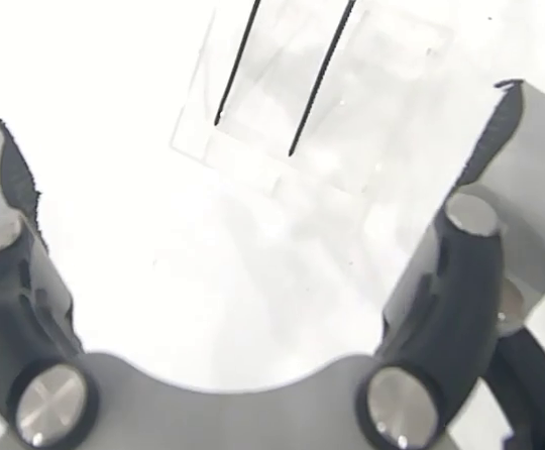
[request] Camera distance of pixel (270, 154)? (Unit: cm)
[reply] 23 cm
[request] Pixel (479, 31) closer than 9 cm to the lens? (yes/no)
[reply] no
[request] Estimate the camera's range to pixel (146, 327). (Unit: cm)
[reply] 30 cm
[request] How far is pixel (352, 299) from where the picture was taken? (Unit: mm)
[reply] 252 mm
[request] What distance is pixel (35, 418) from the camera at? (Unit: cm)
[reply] 6 cm
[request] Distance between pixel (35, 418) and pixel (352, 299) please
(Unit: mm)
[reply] 202 mm
